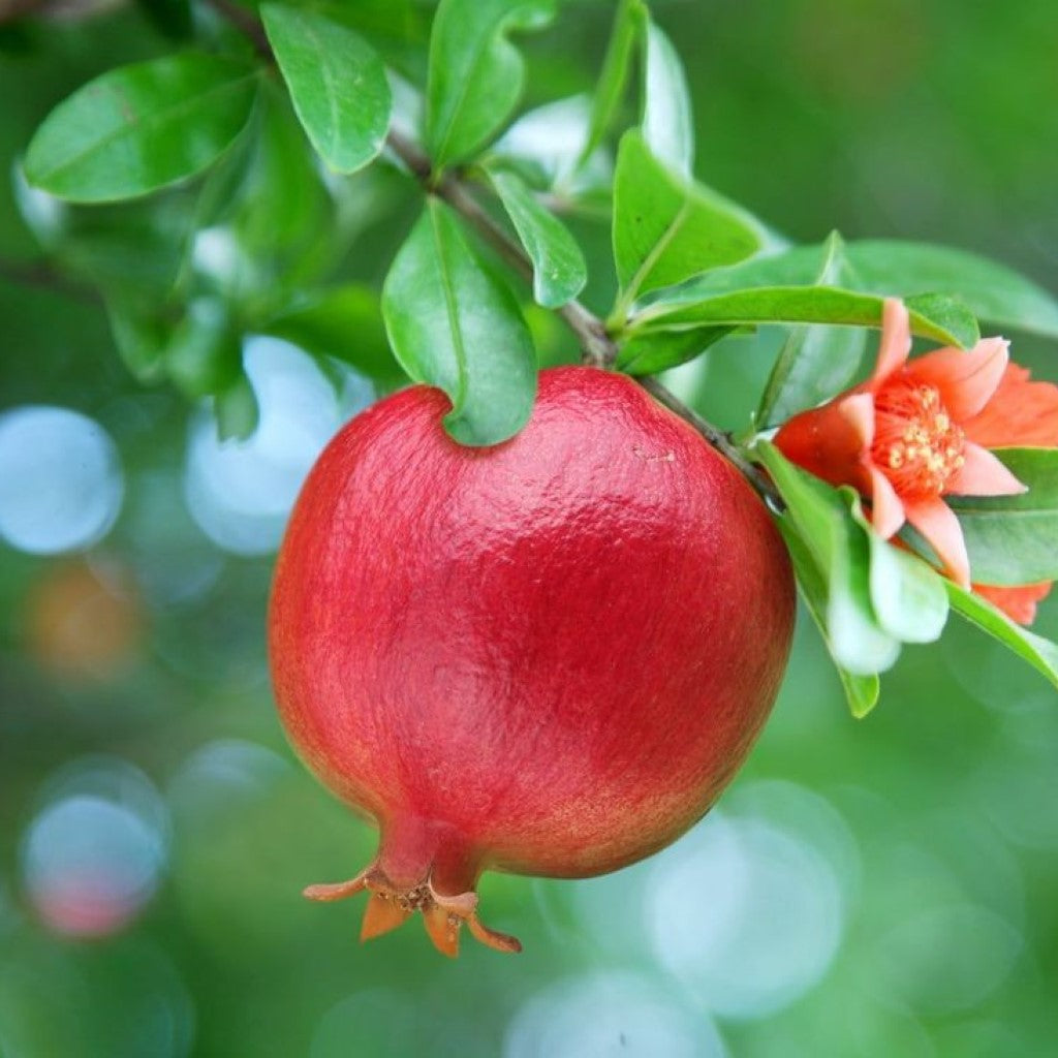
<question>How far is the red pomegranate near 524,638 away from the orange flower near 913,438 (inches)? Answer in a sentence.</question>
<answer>A string stretched from the red pomegranate near 524,638 to the orange flower near 913,438 would measure 2.7 inches.</answer>
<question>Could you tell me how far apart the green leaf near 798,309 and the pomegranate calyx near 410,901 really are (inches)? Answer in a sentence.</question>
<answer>Going straight from the green leaf near 798,309 to the pomegranate calyx near 410,901 covers 4.4 inches.</answer>
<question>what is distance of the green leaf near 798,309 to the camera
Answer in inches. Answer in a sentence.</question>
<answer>In this image, the depth of the green leaf near 798,309 is roughly 13.0 inches.</answer>
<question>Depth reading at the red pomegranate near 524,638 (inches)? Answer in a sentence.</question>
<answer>The range from the camera to the red pomegranate near 524,638 is 12.6 inches.</answer>
